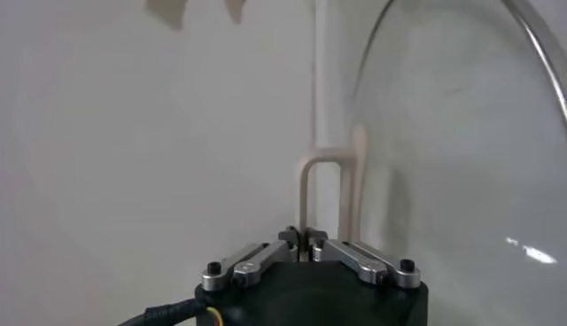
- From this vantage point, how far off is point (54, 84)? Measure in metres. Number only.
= 0.572
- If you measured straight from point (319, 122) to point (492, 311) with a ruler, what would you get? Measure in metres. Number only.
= 0.416
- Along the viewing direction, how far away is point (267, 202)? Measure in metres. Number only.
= 0.652
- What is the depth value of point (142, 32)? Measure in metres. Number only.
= 0.558
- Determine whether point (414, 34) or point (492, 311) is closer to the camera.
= point (492, 311)
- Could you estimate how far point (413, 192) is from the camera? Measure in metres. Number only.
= 0.205
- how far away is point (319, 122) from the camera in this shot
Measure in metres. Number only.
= 0.524
